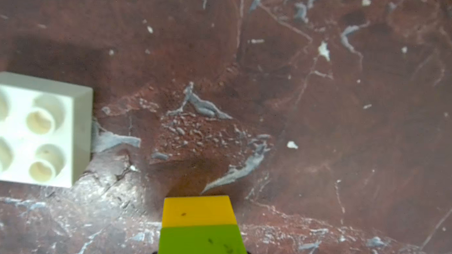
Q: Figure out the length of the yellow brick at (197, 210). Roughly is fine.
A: About 3 cm.
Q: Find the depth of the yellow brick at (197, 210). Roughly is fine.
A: About 10 cm.
